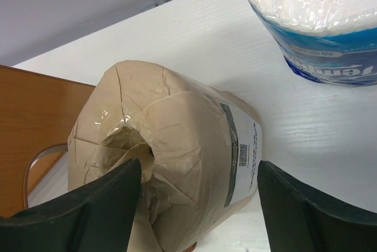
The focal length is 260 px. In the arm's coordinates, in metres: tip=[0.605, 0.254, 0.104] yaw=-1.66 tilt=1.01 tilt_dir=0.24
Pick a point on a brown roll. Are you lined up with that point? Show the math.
Brown roll: at (192, 139)
Where the gripper would land, going straight down: (199, 164)
Error right in the image ≈ 0.009 m (as if seen from straight overhead; perspective puts the point's pixel left of the landing spot)
Error up in the image ≈ 0.014 m
Image right, in the arm's axes = (cos(yaw), sin(yaw)) = (cos(-1.66), sin(-1.66)) = (-0.089, -0.996)
Image up, in the arm's axes = (-sin(yaw), cos(yaw)) = (0.996, -0.089)
Move = error right × image right + error up × image up = 0.009 × (-0.089, -0.996) + 0.014 × (0.996, -0.089) = (0.013, -0.010) m
New position = tip + move = (0.605, 0.254) + (0.013, -0.010) = (0.618, 0.244) m
Length of the move = √(0.013² + (-0.010)²) = 0.016 m
Lined up (within 0.02 m)? 0.016 < 0.02, so yes
